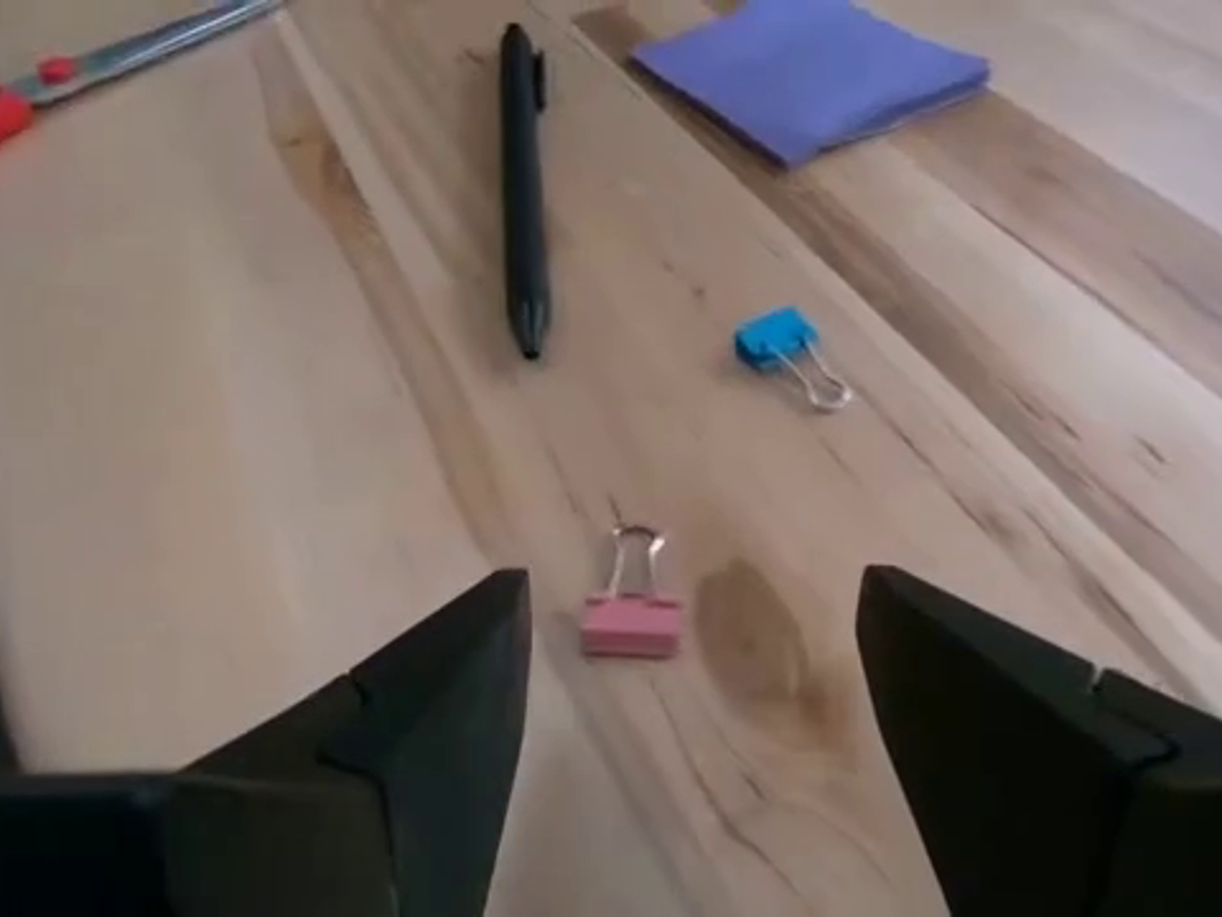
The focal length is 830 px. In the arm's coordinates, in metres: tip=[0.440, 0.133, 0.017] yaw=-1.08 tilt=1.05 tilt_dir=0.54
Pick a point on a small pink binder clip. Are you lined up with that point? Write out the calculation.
Small pink binder clip: pixel (632, 607)
Going straight down, the gripper lands at: (710, 681)
Error right in the picture ≈ -0.013 m
Error up in the picture ≈ 0.012 m
Picture right, in the arm's axes = (cos(yaw), sin(yaw)) = (cos(-1.08), sin(-1.08)) = (0.471, -0.882)
Picture up, in the arm's axes = (-sin(yaw), cos(yaw)) = (0.882, 0.471)
Move = error right · picture right + error up · picture up = -0.013 · (0.471, -0.882) + 0.012 · (0.882, 0.471) = (0.004, 0.017) m
New position = tip + move = (0.440, 0.133) + (0.004, 0.017) = (0.444, 0.150) m
Distance to move = √(0.004² + 0.017²) = 0.017 m
Lined up (within 0.02 m)? 0.017 < 0.02, so yes
